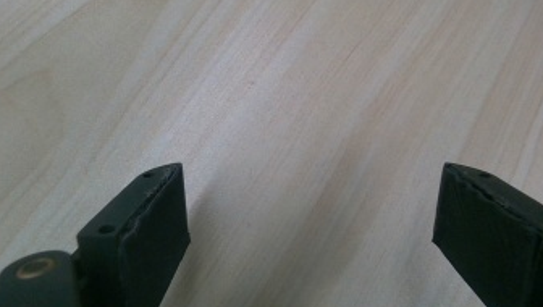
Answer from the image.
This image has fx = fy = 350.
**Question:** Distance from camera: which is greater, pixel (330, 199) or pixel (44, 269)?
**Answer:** pixel (330, 199)

